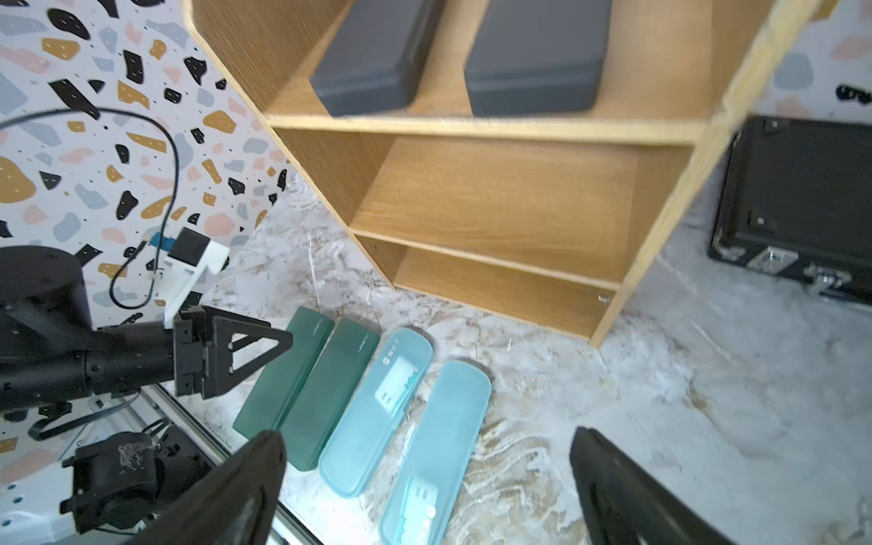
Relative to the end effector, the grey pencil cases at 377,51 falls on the left.
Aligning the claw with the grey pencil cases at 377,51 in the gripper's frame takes 36mm to the left and 118mm up.
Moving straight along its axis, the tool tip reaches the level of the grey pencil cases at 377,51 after 173mm.
